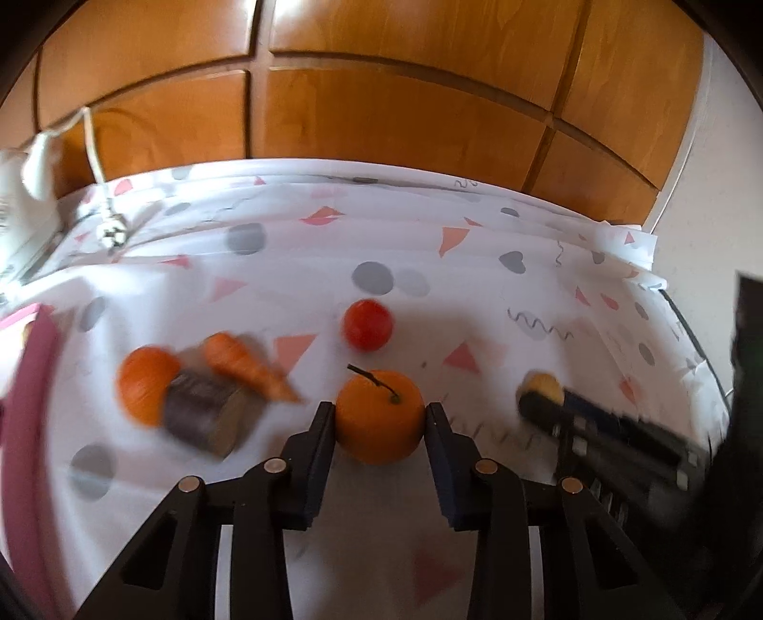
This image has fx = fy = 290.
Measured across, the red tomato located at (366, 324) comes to 0.03 m.
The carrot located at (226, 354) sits 0.13 m from the camera.
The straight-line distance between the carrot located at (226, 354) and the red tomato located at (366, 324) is 0.07 m.
